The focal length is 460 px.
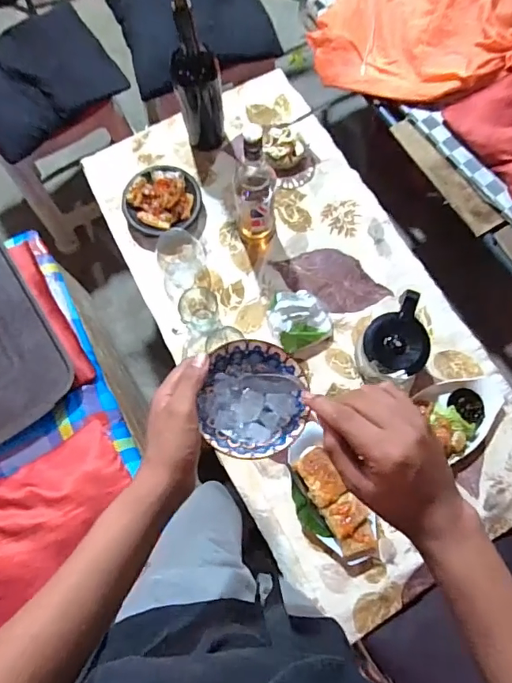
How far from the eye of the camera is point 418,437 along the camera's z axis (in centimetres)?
32.7

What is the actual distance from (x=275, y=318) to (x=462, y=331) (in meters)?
0.35

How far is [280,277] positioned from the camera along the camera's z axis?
3.024 feet

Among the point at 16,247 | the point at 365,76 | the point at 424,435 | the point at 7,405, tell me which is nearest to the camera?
the point at 424,435

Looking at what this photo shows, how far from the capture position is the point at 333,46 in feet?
3.71

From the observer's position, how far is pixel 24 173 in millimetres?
1128

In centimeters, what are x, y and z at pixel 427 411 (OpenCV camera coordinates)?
(30.8, 12.6, 83.0)

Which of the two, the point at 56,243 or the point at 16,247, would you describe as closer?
the point at 16,247

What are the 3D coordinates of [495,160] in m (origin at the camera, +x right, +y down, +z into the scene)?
(0.538, -0.406, 1.037)

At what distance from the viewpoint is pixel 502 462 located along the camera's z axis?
2.734ft

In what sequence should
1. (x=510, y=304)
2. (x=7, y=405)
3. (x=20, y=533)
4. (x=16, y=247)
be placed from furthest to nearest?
(x=510, y=304) → (x=16, y=247) → (x=7, y=405) → (x=20, y=533)

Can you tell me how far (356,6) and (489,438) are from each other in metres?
1.04

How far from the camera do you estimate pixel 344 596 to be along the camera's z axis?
30.62 inches

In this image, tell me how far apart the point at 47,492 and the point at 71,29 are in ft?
3.60

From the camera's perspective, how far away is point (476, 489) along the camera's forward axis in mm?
825

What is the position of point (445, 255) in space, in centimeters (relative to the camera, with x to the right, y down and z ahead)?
(64.5, -29.2, 157.1)

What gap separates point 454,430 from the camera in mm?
813

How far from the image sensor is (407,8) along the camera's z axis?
3.493 ft

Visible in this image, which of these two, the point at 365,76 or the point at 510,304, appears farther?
the point at 510,304

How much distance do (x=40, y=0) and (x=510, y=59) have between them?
1.57 meters

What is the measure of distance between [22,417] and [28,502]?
16.1 cm

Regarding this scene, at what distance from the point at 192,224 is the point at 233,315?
8.05 inches

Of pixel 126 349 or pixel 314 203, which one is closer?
pixel 314 203
